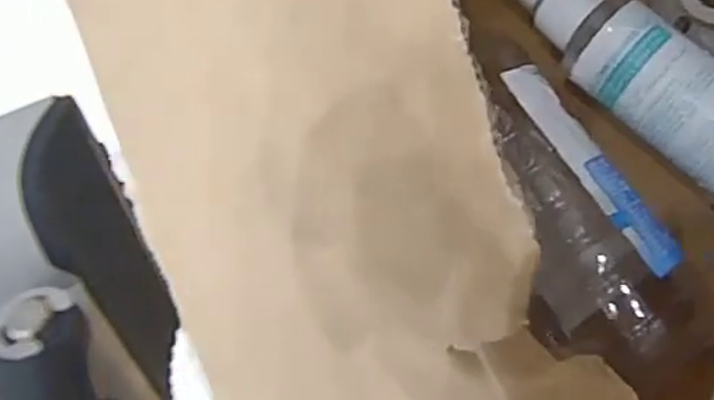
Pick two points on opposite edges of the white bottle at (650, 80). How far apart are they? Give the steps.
Real size ~ 3.7 cm
Endpoints: (621, 120), (683, 37)
Size in the image = sqrt((683 - 621)**2 + (120 - 37)**2) = 104 px
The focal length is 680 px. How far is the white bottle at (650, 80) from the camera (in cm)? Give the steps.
Depth = focal length * real size / size in the image = 680 * 3.7 / 104 = 24.2 cm
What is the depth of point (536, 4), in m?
0.266
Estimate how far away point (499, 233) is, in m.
0.125
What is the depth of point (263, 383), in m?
0.168
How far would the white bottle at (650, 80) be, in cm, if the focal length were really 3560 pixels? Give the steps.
Depth = focal length * real size / size in the image = 3560 * 3.7 / 104 = 126.7 cm
